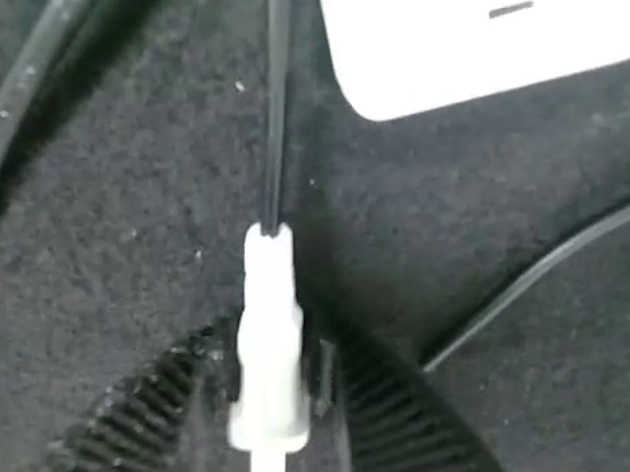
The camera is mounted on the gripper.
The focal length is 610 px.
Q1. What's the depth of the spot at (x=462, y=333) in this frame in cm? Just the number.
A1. 12.0

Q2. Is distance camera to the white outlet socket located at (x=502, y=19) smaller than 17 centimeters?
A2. yes

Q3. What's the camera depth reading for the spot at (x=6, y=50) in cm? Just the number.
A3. 9.4

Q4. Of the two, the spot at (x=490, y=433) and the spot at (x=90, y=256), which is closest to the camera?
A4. spot at (x=90, y=256)

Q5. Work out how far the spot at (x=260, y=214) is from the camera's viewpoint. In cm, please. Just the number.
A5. 10.7

